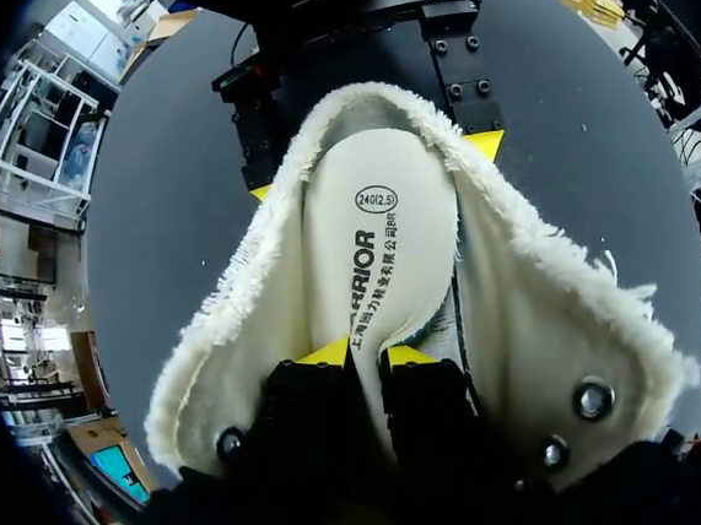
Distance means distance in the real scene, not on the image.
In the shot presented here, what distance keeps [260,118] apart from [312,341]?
10.6 cm

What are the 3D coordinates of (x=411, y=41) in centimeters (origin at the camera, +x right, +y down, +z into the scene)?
(4.1, -15.7, 13.0)

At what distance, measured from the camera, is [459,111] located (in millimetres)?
81

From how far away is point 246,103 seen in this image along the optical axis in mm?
105

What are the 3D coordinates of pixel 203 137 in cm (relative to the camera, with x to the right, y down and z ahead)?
(-12.0, -9.6, 16.6)

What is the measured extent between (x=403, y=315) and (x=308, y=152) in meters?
0.073

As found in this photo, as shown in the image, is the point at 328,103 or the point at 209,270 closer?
the point at 328,103

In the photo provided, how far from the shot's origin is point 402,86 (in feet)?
0.425

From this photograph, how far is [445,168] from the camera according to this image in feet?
0.297

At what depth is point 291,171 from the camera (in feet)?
0.301

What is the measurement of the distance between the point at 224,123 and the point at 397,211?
0.159 meters

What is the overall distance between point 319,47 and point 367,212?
0.281ft

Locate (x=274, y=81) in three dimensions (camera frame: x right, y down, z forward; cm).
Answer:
(-4.3, -9.5, 11.0)

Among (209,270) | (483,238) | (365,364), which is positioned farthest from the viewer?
(209,270)

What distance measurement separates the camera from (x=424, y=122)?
8.2cm

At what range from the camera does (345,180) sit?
0.329 ft

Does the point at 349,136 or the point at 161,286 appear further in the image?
the point at 161,286

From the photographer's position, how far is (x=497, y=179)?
0.066 metres

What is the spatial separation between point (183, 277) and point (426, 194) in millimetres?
167

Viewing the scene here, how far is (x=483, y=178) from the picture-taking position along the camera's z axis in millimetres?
68

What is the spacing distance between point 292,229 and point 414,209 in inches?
1.83

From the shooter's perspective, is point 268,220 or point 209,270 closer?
point 268,220

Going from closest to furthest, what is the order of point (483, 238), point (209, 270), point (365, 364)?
point (483, 238) < point (365, 364) < point (209, 270)
